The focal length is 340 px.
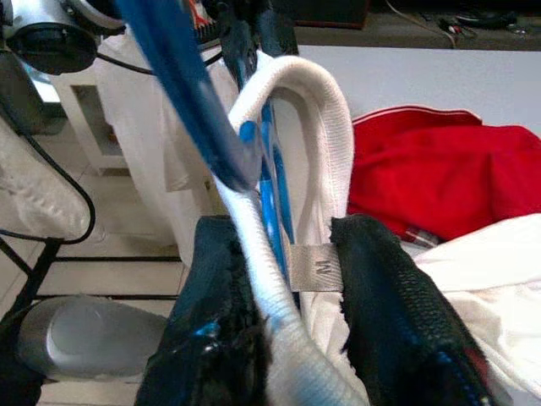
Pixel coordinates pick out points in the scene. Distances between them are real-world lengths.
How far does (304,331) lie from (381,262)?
21 mm

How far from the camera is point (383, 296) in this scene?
63 mm

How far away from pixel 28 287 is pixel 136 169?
0.555 meters

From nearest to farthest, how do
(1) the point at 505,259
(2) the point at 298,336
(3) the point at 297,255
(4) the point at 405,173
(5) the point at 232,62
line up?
(2) the point at 298,336, (3) the point at 297,255, (5) the point at 232,62, (1) the point at 505,259, (4) the point at 405,173

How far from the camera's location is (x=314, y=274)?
0.087 metres

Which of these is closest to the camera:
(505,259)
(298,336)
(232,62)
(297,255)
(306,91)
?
(298,336)

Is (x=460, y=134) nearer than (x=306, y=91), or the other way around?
(x=306, y=91)

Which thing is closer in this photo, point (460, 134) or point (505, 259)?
point (505, 259)

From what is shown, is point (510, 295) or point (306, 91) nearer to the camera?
point (306, 91)

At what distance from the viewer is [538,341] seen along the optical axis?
9.99 inches

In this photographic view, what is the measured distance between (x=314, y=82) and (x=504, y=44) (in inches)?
43.90

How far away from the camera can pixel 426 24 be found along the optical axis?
3.257 ft

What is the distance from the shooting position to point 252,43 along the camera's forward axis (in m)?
0.162

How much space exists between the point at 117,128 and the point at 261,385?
73.8cm

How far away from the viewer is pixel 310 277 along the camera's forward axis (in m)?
0.087

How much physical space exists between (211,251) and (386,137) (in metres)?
0.408

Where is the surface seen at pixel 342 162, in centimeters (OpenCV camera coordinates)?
(2.8, -1.4, 13.2)

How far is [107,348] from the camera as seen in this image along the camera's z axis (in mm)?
374

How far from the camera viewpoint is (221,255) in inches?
2.70

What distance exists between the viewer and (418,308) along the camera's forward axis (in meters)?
0.059

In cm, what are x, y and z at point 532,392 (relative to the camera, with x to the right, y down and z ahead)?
(17.9, 13.1, 23.2)

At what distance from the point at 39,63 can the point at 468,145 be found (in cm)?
43.0

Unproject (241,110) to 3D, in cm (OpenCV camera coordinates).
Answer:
(-0.7, -2.2, 8.6)
